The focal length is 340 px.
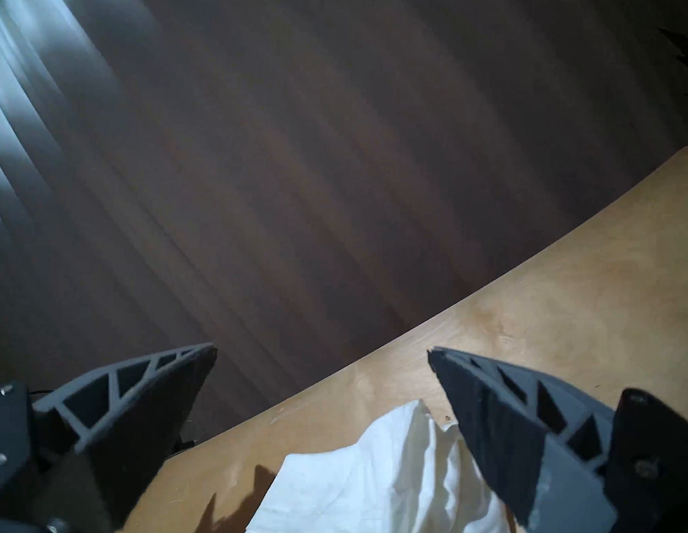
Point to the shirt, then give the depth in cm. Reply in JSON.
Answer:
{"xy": [363, 511], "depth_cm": 22.5}

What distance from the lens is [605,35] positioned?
67.1 centimetres

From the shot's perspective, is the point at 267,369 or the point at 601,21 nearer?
the point at 601,21

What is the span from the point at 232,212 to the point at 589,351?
0.973 meters

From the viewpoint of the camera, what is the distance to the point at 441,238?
93.6 centimetres

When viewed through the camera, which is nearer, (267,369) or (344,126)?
(344,126)

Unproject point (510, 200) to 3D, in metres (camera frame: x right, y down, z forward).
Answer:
(0.439, -0.172, 0.862)

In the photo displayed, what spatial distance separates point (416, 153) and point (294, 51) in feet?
1.385

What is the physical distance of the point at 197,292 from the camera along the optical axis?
45.80 inches

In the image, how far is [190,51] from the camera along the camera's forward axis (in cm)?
86.7

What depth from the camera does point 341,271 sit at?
40.38 inches

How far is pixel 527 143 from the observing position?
803mm

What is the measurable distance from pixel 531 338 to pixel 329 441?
0.254 meters

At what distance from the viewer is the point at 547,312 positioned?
0.326 meters

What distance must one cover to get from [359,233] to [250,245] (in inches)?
14.04

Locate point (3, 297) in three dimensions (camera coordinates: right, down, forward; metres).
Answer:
(-1.848, 0.185, 1.443)

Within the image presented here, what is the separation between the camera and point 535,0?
2.226ft

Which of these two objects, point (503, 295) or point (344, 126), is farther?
point (344, 126)
